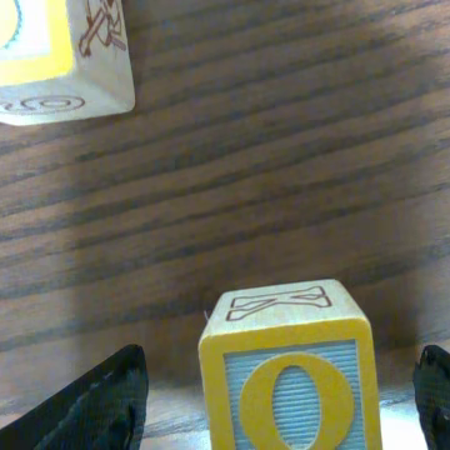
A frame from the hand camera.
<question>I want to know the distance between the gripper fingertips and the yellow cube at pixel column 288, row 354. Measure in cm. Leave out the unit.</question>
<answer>3.0</answer>
